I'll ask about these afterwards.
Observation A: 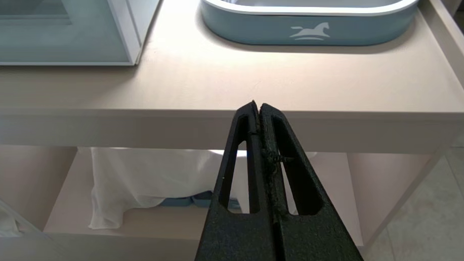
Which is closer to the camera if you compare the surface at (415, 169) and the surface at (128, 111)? The surface at (128, 111) is the nearer one.
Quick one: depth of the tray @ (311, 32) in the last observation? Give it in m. Looks like 0.474 metres.
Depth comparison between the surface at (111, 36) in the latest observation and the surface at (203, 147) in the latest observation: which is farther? The surface at (203, 147) in the latest observation sits farther back.
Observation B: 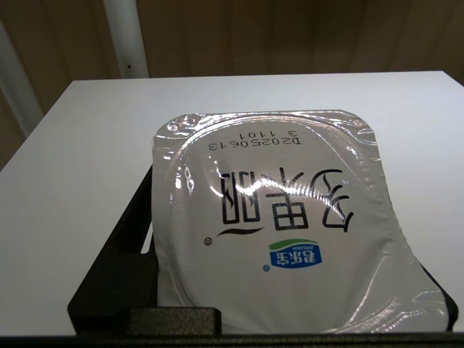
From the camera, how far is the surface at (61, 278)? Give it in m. About 0.139 metres.
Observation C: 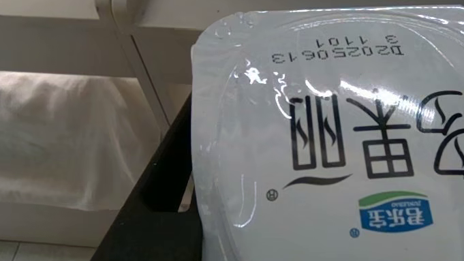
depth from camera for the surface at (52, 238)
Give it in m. The camera is 1.205 metres from the surface at (52, 238).
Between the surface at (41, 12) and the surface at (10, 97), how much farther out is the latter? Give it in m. Close to 0.382 metres.
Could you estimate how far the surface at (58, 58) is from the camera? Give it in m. Approximately 0.495 metres.
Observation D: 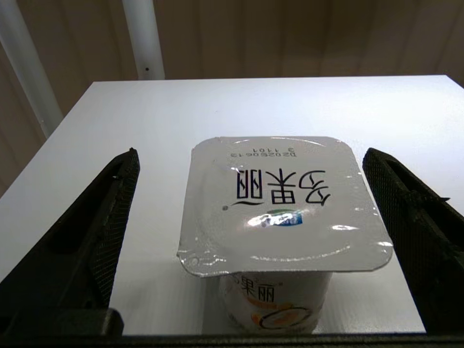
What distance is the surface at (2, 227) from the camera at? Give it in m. Roughly 0.171 metres from the viewpoint.
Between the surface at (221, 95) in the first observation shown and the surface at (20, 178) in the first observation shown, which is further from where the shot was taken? Probably the surface at (20, 178) in the first observation shown.
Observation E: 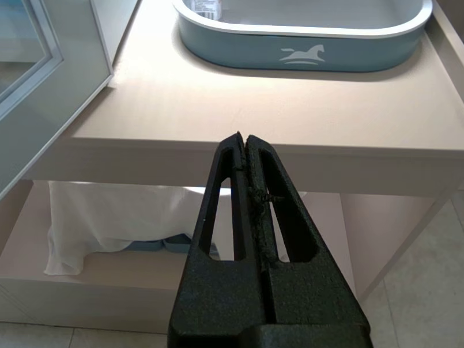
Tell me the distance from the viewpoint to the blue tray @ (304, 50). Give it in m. 0.470 metres from the camera.
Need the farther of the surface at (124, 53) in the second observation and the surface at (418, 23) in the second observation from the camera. The surface at (418, 23) in the second observation is more distant.
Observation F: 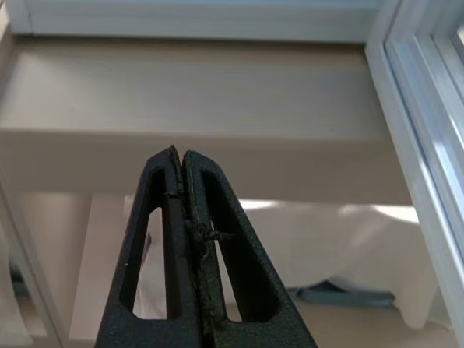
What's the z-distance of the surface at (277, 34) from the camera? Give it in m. Somewhere near 0.506 metres.
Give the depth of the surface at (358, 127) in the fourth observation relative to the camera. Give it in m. The depth is 0.245 metres.
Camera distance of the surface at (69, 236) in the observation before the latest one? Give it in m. Its depth is about 0.798 metres.
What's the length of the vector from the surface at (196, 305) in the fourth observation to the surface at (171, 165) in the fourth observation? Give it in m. 0.101 metres
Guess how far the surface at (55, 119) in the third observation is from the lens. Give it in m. Roughly 0.819 metres from the viewpoint.
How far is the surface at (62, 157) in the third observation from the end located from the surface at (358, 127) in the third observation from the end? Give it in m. Around 0.221 metres.
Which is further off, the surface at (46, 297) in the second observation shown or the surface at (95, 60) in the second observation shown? The more distant is the surface at (95, 60) in the second observation shown.
